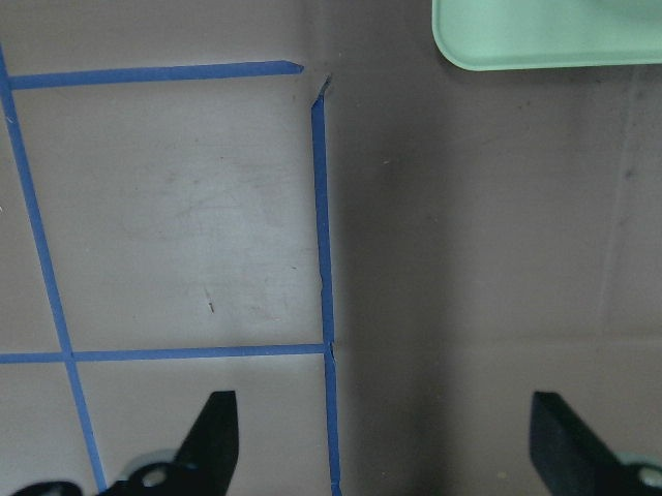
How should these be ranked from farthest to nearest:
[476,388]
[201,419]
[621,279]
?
[476,388], [621,279], [201,419]

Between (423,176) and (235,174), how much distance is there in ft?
0.499

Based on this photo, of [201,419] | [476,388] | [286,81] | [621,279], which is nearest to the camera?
[201,419]

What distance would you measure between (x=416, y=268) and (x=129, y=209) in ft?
0.806

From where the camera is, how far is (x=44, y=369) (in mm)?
453

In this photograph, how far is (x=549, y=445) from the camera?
119 mm

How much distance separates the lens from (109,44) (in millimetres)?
361

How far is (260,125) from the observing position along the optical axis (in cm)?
37.9

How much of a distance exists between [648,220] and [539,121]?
129 millimetres

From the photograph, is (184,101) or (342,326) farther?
(342,326)

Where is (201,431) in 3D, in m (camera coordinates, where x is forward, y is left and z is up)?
(0.112, 0.032, -0.043)

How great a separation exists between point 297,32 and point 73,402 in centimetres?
39.7

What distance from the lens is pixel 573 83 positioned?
36.7 centimetres

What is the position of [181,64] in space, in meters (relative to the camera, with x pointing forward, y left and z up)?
(0.365, 0.119, 0.138)

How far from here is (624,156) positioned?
1.261 feet

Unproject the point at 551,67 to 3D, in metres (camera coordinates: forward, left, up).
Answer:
(0.363, -0.160, 0.135)

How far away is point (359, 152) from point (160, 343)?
250 mm

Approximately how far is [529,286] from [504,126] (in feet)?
0.462

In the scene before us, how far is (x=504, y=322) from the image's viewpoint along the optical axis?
0.433m

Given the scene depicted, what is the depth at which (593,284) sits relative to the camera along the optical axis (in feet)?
1.377

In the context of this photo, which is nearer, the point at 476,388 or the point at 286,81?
the point at 286,81

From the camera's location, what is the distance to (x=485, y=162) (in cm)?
38.7

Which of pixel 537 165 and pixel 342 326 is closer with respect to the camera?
pixel 537 165
